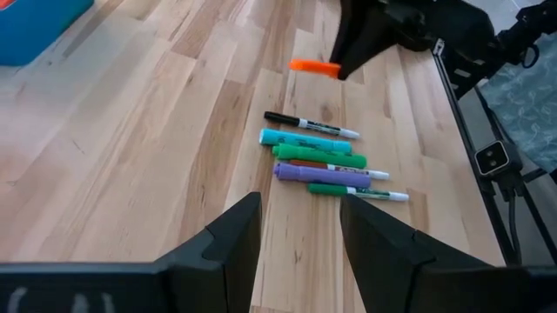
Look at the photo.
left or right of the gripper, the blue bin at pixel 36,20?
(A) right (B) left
(B)
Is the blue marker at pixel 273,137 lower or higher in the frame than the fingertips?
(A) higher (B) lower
(A)
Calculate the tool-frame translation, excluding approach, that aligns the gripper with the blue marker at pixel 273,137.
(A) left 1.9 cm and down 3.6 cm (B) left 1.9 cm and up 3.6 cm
(A)
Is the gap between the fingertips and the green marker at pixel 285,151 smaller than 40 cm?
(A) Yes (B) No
(A)
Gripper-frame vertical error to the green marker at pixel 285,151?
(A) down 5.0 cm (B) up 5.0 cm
(A)
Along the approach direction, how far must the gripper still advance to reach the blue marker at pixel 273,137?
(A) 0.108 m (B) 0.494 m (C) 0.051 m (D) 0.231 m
(D)
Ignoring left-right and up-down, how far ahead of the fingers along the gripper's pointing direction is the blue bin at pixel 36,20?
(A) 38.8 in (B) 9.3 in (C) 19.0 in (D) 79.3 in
(B)
